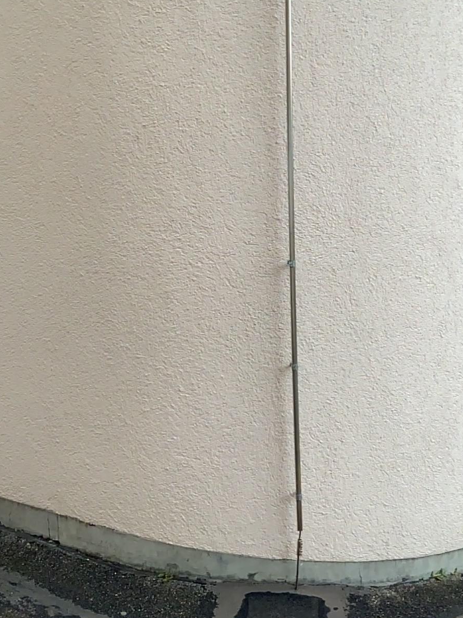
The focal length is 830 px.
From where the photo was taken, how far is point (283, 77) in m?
3.11

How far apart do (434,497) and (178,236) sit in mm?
1566

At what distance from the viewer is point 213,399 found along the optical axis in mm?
3313

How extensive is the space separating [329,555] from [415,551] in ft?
1.35

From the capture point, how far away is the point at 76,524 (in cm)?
361

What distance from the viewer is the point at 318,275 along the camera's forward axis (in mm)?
3225

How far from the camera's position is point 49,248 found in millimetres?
3468

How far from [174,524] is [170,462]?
0.26 m

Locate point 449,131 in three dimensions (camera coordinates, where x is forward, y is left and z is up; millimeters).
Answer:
(3461, -924, 748)

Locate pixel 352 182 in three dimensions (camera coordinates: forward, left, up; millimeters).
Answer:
(3238, -479, 499)

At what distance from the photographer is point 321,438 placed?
3.33 meters

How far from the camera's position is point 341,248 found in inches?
128

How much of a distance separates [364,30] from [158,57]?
2.68 feet

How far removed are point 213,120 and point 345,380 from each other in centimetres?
115

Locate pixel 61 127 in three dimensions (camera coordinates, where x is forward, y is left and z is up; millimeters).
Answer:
(3355, 701, 746)

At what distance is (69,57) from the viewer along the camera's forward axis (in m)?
3.28

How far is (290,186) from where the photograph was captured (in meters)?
3.15

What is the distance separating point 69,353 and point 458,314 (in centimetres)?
167
